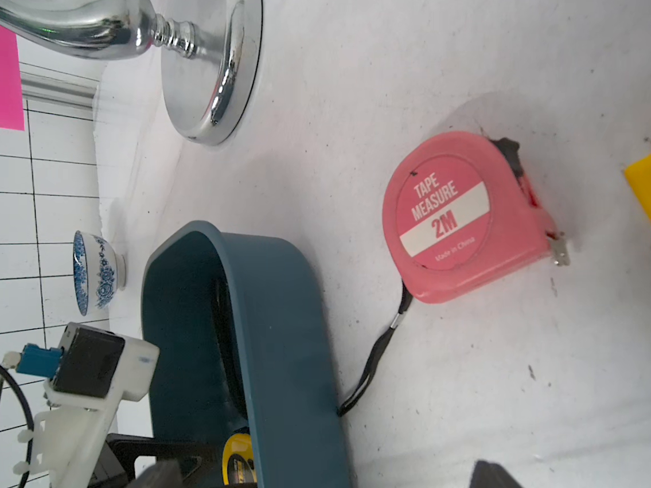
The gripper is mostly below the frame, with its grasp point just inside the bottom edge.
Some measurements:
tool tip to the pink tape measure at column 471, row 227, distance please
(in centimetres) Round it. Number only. 10
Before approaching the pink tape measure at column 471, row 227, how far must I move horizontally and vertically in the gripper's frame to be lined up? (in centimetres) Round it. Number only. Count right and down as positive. 5, -4
